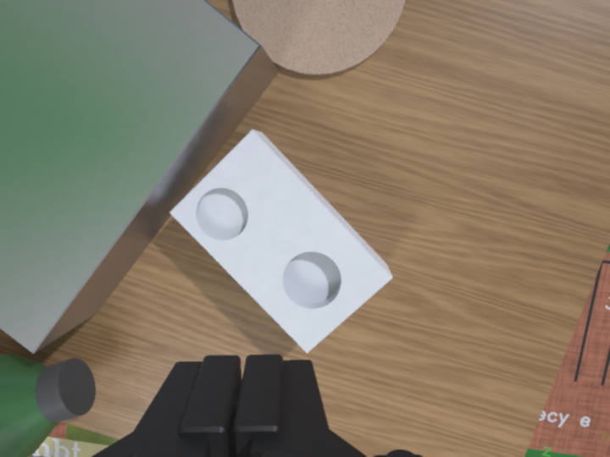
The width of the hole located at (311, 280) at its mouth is 1.1 in.
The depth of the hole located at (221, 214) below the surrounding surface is 0.2 in.
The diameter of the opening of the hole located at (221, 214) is 1.0 in.
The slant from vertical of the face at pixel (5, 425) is 58°.
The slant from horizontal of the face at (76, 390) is 90°.
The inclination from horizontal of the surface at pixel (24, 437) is 48°.
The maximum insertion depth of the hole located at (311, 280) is 0.4 in.
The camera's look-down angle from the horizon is 81°.
